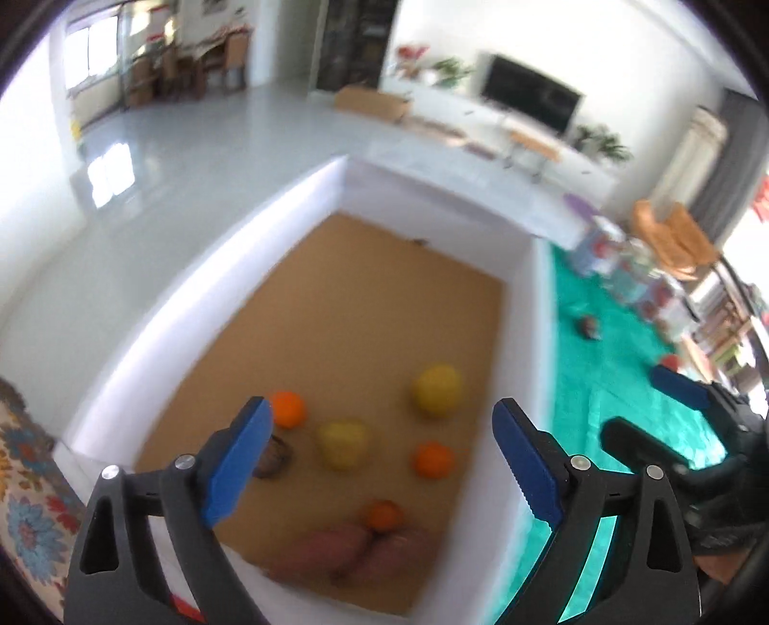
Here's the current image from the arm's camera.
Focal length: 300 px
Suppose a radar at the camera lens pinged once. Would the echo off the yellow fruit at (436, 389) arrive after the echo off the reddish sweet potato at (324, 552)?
Yes.
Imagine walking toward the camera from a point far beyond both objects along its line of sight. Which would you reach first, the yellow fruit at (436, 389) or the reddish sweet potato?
The yellow fruit.
